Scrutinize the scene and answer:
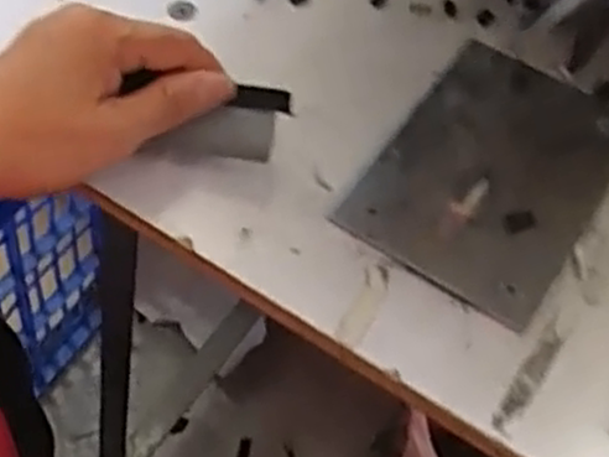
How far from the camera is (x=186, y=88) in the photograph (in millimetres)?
396

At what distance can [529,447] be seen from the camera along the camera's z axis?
36.4 cm

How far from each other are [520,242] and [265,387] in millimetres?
706

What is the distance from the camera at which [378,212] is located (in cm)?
41.3

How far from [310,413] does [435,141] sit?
0.68 m

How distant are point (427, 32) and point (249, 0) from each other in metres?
0.10

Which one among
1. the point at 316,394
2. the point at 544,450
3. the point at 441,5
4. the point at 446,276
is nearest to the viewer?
the point at 544,450

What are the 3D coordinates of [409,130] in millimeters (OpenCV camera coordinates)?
(49, -47, 444)

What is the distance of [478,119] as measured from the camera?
45.2 cm

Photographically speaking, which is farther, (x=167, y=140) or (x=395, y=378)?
(x=167, y=140)

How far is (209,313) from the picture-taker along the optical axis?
1.15m

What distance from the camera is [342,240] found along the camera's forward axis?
0.41 metres

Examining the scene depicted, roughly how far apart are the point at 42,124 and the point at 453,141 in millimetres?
191

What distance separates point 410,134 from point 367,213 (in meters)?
0.05

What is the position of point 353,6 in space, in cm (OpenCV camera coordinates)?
(2.6, -11.9, 49.5)

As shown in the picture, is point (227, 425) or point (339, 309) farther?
point (227, 425)

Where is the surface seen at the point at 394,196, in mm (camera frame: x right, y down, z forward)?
(39, -15, 419)

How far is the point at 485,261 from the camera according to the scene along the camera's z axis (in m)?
0.41

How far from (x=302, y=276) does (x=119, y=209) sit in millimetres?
85

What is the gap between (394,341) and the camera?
15.04 inches

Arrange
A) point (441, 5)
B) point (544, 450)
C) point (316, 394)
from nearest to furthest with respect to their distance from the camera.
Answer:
point (544, 450), point (441, 5), point (316, 394)

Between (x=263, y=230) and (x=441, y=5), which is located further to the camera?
(x=441, y=5)

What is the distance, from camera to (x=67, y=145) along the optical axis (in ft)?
1.21
